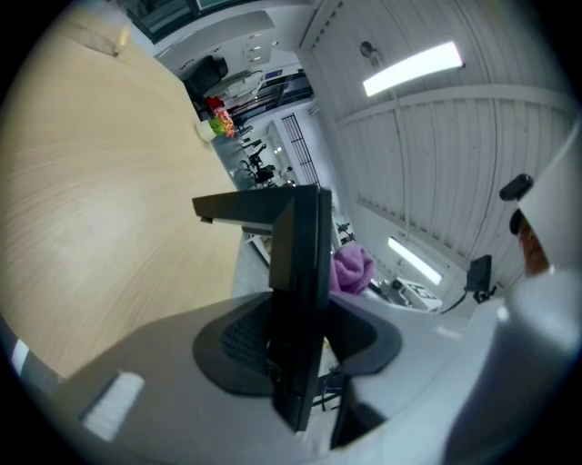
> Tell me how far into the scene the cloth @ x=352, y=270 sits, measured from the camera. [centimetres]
14.3 centimetres
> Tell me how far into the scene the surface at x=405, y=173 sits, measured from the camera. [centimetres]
157.1 centimetres
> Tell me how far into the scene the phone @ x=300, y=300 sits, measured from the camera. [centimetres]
8.1 centimetres
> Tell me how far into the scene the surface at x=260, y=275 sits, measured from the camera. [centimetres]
251.8 centimetres
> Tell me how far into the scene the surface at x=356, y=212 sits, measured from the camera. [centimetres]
329.9 centimetres
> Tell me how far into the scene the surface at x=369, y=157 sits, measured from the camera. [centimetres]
216.4 centimetres
